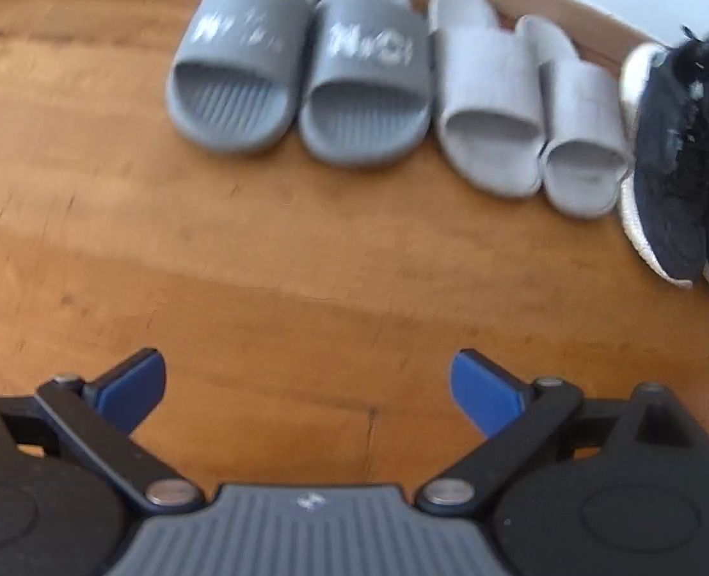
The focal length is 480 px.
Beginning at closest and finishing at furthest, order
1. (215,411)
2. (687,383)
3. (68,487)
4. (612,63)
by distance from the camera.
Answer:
(68,487), (215,411), (687,383), (612,63)

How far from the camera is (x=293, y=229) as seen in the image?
329mm

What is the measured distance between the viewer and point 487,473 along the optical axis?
2.70 inches

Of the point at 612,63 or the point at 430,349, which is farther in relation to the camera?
the point at 612,63

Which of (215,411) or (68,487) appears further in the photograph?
(215,411)

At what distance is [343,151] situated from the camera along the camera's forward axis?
337 mm

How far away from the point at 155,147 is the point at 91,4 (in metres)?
0.227

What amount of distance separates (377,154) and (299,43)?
4.26 inches

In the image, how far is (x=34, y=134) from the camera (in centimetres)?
30.7

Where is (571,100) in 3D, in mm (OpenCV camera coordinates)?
(200, -161, 364)

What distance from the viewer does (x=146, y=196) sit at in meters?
0.313

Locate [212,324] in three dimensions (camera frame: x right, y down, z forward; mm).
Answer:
(-92, 25, 294)

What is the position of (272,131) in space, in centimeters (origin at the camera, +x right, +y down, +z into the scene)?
(-6.0, -11.6, 32.9)

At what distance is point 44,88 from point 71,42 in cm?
6.5

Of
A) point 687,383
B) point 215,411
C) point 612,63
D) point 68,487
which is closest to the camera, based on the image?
point 68,487

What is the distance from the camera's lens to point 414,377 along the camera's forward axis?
1.023 ft

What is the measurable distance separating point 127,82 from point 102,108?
3.5 centimetres

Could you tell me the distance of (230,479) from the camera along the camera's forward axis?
0.265m

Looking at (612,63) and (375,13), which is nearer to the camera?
(375,13)

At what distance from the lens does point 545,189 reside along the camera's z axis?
378 millimetres

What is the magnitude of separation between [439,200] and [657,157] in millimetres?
233

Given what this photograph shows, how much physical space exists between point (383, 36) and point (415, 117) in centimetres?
7.0

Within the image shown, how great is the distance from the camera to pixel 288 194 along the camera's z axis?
338 mm
